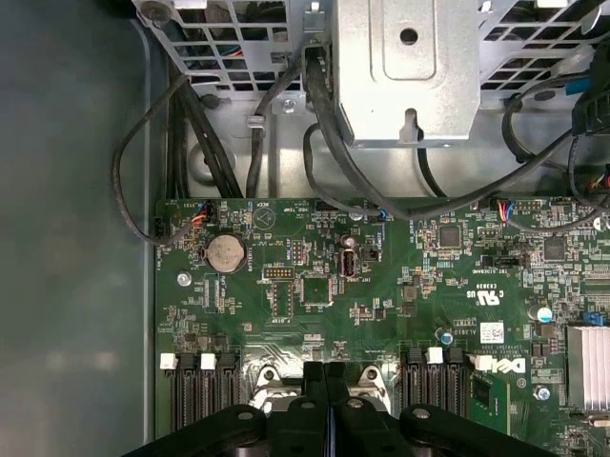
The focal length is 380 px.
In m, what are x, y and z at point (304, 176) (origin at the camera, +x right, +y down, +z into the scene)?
(0.001, -0.033, 0.223)

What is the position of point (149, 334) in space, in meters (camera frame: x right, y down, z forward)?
(-0.082, 0.054, 0.201)

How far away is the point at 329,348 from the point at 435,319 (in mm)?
60

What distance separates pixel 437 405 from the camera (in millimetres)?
200

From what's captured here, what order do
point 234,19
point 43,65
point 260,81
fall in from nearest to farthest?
point 43,65 → point 234,19 → point 260,81

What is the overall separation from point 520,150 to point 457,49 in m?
0.09

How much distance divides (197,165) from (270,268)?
0.08 metres

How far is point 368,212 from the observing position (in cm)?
20.2

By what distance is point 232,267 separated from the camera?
0.20 m

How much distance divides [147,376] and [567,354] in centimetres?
22.8

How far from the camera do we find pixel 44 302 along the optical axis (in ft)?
0.40

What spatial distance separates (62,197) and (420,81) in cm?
13.1

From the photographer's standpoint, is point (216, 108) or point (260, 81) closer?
point (260, 81)

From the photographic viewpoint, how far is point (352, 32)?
12.8 cm

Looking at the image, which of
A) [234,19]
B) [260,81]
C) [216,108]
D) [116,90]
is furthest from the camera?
[216,108]

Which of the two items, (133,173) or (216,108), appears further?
(216,108)

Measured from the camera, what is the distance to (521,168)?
19.3 centimetres

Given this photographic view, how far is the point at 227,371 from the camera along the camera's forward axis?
0.20 m

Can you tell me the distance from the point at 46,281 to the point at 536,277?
0.23 metres

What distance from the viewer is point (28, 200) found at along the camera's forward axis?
0.374ft

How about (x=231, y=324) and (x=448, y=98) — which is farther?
(x=231, y=324)

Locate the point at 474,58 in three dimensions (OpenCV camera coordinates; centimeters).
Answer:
(5.9, -6.0, 12.8)

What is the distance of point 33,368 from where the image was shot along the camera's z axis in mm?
117
